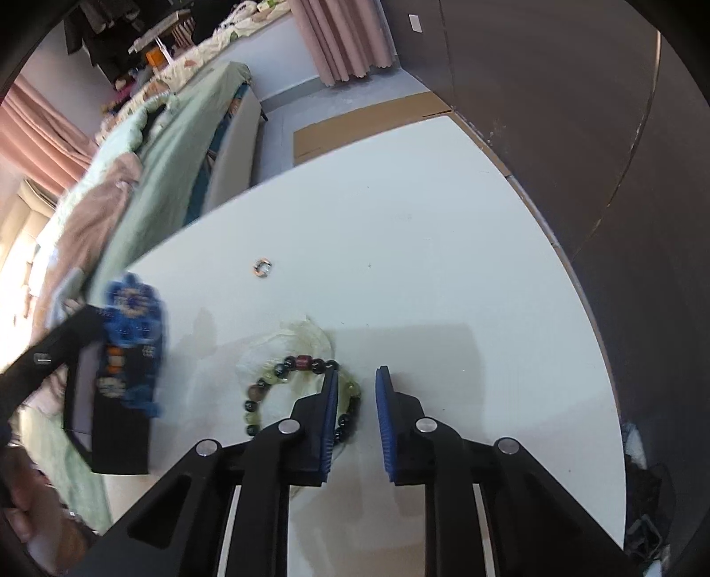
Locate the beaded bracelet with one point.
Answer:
(284, 371)

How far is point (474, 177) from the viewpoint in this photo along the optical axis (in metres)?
0.155

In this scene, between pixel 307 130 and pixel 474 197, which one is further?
pixel 307 130

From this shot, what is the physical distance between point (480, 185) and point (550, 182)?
566mm

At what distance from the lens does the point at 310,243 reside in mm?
176

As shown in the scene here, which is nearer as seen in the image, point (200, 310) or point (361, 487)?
point (361, 487)

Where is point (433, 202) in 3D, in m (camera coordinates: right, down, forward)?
(0.049, -0.064, 0.159)

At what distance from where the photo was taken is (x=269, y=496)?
51mm

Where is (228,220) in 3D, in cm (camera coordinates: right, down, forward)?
(-11.3, -7.5, 21.8)

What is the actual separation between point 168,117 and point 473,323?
1028 mm

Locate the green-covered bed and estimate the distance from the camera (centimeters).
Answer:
[178, 116], 58.6 centimeters

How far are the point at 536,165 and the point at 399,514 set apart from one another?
764mm

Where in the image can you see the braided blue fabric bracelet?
(131,324)

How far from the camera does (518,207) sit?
13.8 cm

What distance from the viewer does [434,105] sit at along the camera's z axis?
0.893 m

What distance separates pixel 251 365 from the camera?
0.151 m

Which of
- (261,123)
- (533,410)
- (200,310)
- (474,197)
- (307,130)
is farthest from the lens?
(261,123)

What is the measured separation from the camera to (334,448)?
0.123 metres

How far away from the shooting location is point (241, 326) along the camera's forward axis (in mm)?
169

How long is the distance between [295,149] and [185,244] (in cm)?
99.0
